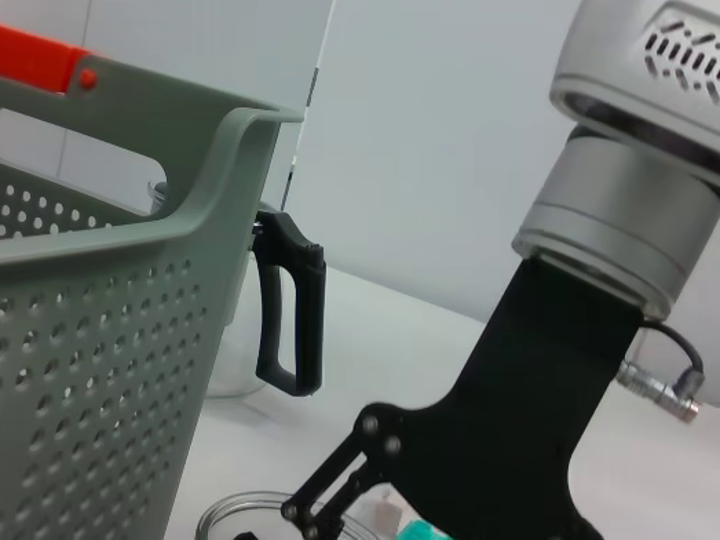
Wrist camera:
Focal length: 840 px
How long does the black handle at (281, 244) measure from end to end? Around 107 mm, longest side.
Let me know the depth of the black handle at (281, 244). The depth is 489 mm.
